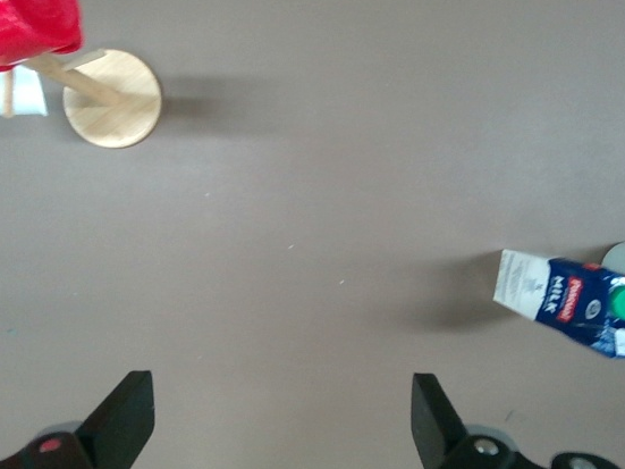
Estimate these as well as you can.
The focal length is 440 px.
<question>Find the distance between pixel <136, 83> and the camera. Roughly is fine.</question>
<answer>56 centimeters</answer>
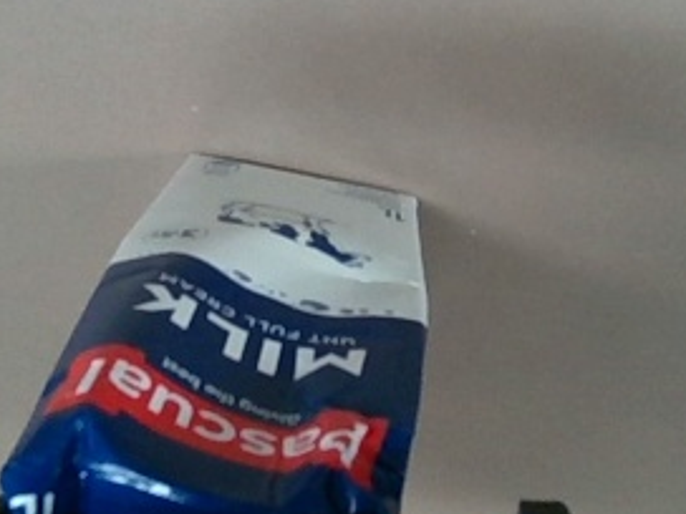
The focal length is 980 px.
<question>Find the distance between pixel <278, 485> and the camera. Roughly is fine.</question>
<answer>14 centimeters</answer>
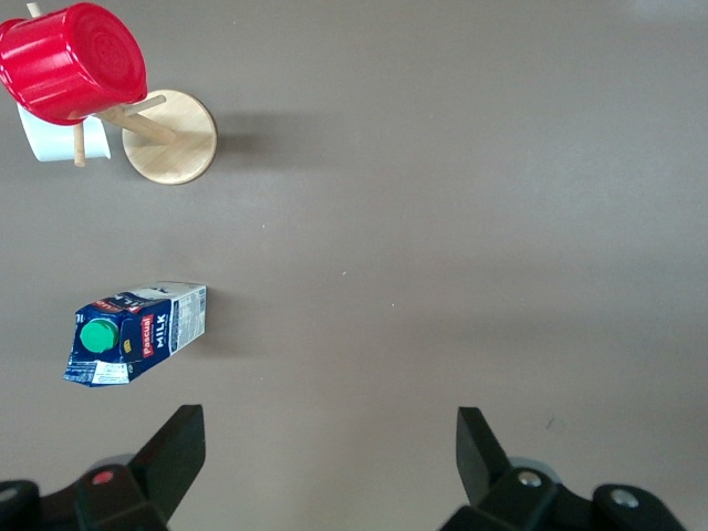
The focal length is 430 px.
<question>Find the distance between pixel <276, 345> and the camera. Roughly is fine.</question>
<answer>63 centimeters</answer>
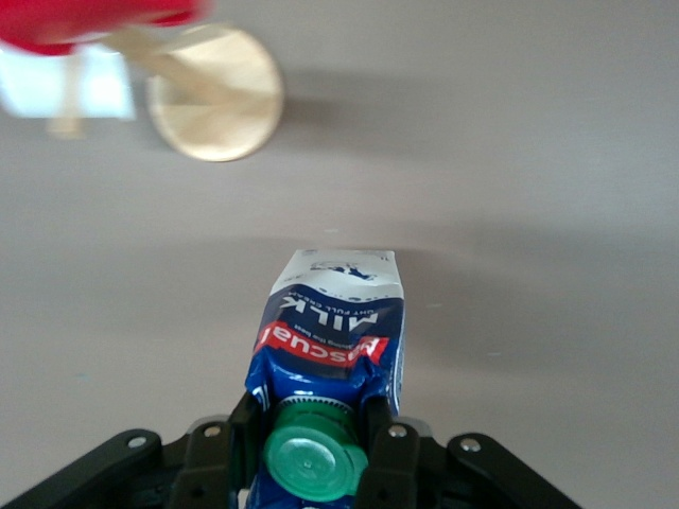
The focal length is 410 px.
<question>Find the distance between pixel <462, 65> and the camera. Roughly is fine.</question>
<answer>39 centimeters</answer>
